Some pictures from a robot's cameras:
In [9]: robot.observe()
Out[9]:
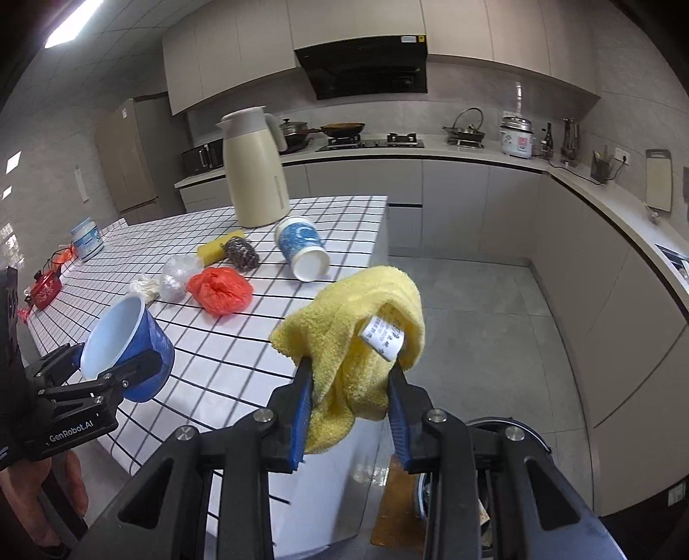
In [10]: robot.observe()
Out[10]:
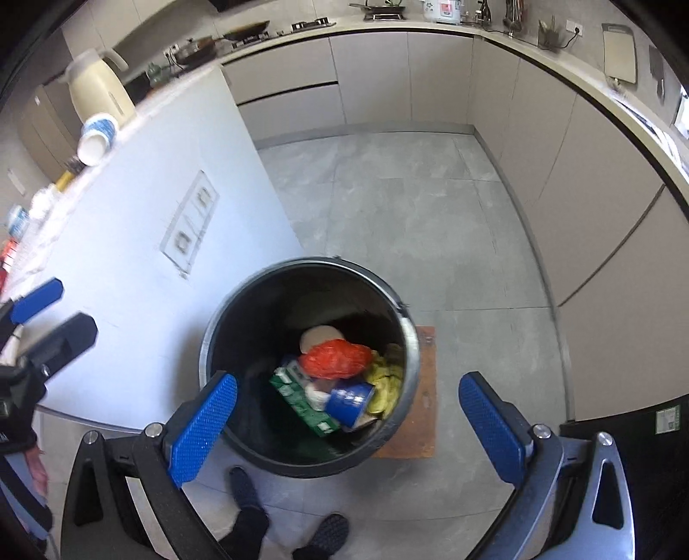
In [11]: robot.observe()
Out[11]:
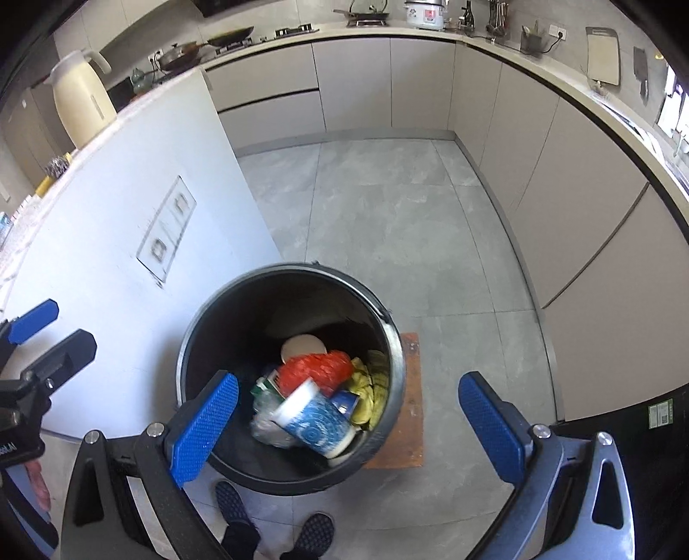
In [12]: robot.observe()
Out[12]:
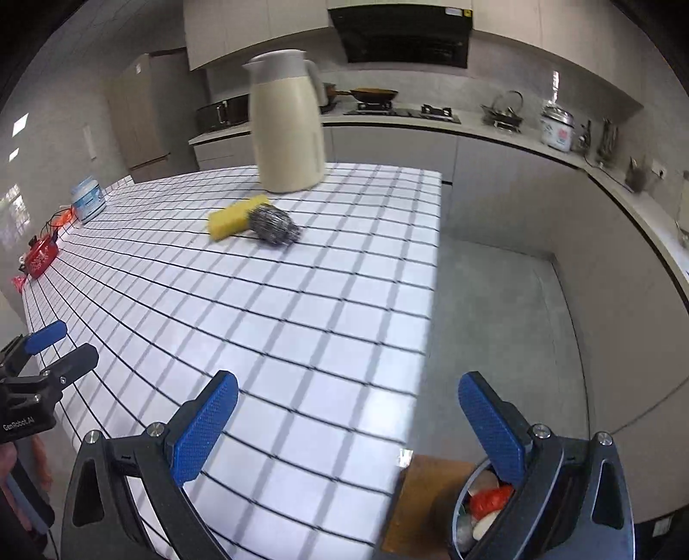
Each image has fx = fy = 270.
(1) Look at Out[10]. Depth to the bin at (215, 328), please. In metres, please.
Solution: approx. 0.28m
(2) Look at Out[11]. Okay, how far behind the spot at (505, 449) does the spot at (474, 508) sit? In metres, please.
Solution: approx. 0.54m
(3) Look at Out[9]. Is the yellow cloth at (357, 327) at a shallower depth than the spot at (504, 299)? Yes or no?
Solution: yes
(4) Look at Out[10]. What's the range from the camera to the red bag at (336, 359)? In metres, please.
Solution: approx. 0.34m
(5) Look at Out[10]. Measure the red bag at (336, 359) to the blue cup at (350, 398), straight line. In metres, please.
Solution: approx. 0.06m
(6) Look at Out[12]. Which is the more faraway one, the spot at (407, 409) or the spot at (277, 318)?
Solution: the spot at (277, 318)
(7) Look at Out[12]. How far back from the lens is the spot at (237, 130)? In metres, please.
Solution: approx. 1.55m
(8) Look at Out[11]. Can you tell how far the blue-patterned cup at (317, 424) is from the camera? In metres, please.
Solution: approx. 0.28m
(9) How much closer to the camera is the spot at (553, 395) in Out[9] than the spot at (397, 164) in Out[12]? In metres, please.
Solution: 0.52m
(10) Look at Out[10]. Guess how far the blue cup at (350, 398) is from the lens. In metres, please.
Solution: approx. 0.34m
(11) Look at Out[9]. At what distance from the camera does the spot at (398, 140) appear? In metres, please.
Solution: approx. 1.56m
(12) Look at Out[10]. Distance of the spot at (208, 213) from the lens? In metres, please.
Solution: approx. 0.43m
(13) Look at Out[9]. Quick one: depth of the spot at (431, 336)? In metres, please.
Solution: approx. 1.33m
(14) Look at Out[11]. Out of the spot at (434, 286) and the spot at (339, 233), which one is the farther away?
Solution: the spot at (339, 233)
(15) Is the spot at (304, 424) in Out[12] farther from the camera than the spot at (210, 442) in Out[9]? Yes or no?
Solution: yes
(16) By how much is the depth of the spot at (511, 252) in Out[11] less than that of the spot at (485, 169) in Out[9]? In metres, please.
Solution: 0.28m
